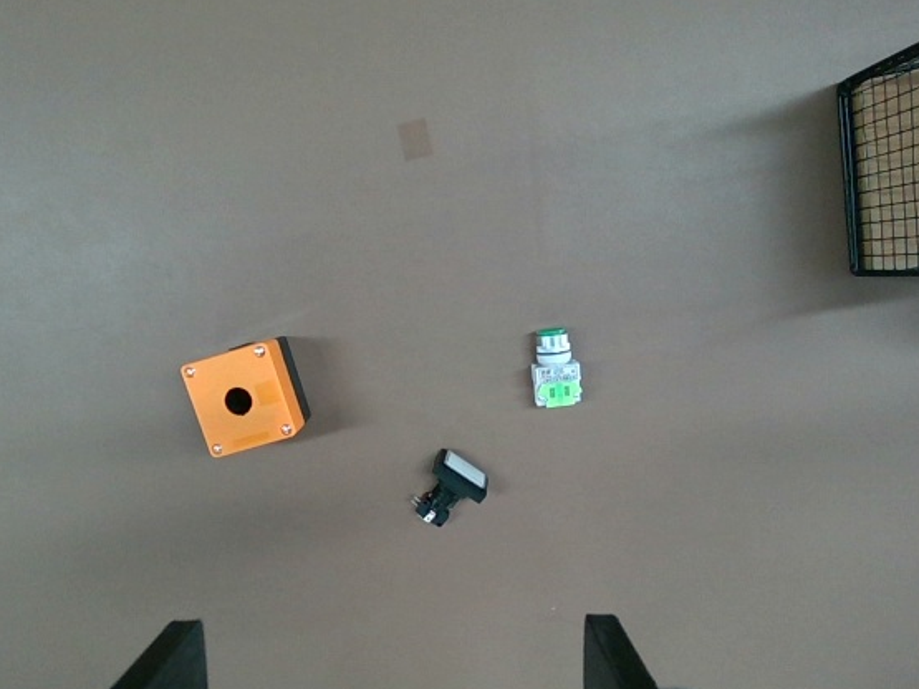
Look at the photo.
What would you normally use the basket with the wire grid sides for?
It is normally used for holding or storing things.
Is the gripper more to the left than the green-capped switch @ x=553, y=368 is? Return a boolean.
true
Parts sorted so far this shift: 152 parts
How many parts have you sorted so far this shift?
I have sorted 152 parts so far this shift.
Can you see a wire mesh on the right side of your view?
Yes, there is a black wire mesh at the right edge.
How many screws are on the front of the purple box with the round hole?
The box is orange, with four screws.
